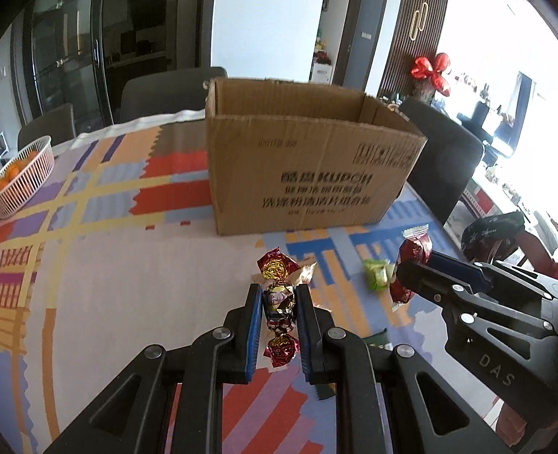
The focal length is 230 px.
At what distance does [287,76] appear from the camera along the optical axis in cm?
116.8

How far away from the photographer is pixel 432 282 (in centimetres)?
10.9

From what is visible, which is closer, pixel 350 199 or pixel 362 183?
pixel 362 183

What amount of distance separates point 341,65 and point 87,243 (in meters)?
3.728

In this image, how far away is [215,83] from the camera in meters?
0.244

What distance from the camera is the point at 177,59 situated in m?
1.073

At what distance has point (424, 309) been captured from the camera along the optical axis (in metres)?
0.228

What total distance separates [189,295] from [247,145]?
0.157m

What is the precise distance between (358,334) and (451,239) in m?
0.264

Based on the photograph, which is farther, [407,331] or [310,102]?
[310,102]

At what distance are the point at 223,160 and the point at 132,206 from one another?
0.656 feet

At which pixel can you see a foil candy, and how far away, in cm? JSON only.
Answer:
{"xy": [279, 315], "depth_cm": 10.9}

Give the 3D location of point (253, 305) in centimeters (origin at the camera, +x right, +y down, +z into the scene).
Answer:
(-1.2, 3.6, 9.9)

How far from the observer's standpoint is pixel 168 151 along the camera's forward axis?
390 millimetres

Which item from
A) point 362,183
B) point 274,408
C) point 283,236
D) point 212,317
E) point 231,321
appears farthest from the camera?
point 283,236

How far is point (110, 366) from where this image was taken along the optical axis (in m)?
0.145

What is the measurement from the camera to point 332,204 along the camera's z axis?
0.259 metres

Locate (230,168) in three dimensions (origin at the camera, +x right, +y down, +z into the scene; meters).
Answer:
(-0.043, -0.052, 0.193)
